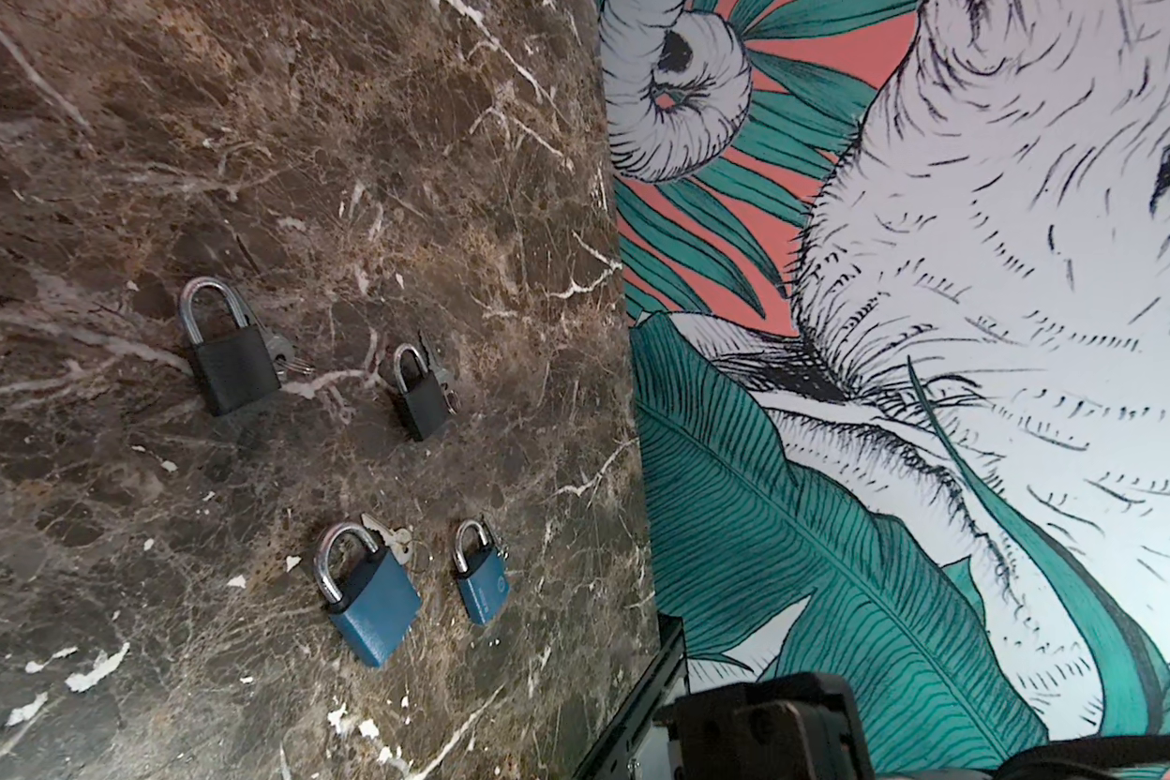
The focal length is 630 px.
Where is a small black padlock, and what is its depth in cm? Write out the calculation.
Pixel: (236, 372)
Endpoints: (189, 354), (259, 326)
Apparent size = √((259 − 189)² + (354 − 326)²) = 75 px
Real size ≈ 3.1 cm
Distance from the camera = focal length × real size ÷ apparent size = 630 × 3.1 ÷ 75 = 26.0 cm
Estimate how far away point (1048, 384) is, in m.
0.590
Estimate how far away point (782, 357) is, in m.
0.695
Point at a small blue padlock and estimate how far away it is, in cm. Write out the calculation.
Pixel: (373, 610)
Endpoints: (330, 615), (401, 563)
Apparent size = √((401 − 330)² + (615 − 563)²) = 88 px
Real size ≈ 4.3 cm
Distance from the camera = focal length × real size ÷ apparent size = 630 × 4.3 ÷ 88 = 30.8 cm
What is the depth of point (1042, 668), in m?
0.634
